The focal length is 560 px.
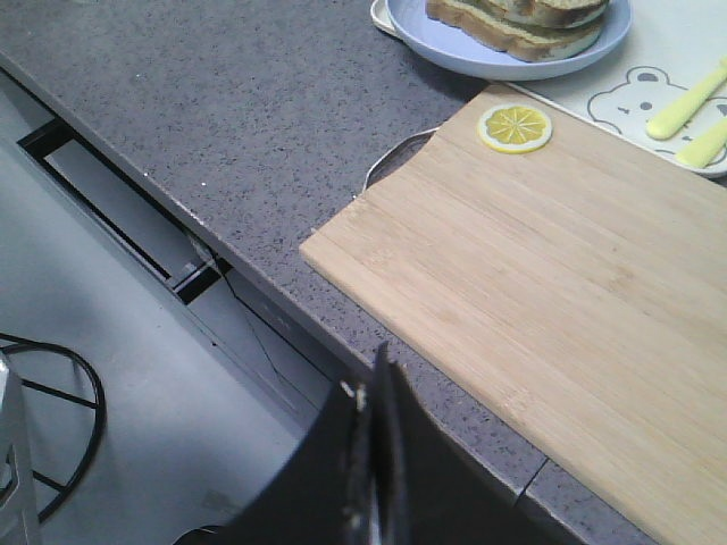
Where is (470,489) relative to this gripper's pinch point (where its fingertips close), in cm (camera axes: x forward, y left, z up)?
(-4.5, -1.1, 0.3)

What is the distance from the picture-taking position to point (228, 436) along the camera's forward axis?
1180 millimetres

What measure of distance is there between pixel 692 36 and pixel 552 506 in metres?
0.453

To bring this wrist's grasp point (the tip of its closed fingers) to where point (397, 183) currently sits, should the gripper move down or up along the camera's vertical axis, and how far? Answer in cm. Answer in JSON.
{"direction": "up", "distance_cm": 9.1}

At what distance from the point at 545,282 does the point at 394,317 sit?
10.2 centimetres

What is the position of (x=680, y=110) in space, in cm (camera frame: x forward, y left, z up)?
(45.9, -26.1, 12.1)

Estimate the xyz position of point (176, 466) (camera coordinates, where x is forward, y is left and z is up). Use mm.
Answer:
(1154, 375, -424)

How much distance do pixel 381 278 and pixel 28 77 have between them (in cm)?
46.9

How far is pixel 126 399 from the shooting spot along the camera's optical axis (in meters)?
1.252

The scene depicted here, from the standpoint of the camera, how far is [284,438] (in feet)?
3.820

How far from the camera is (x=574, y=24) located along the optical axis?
0.478 meters

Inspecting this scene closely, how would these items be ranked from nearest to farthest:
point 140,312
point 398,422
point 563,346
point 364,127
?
point 398,422
point 563,346
point 364,127
point 140,312

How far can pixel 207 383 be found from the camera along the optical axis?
125.4 cm

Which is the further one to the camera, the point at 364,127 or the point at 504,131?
the point at 364,127

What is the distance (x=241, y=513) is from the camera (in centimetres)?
6.8

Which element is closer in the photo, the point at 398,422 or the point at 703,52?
the point at 398,422

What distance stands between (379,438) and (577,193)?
0.363 metres

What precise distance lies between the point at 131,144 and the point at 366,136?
216 mm

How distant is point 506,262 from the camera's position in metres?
0.382

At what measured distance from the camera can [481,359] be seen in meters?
0.343

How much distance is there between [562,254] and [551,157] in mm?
93

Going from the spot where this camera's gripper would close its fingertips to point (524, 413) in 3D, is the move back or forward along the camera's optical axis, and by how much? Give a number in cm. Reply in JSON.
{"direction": "forward", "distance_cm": 20.5}

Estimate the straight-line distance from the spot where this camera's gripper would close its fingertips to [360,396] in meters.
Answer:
0.018

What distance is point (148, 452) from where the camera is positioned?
117.8 cm

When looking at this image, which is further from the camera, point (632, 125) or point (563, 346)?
point (632, 125)

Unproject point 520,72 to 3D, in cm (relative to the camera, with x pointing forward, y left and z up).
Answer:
(46.9, -13.4, 15.6)

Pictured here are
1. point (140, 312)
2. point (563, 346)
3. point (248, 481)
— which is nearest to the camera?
point (563, 346)
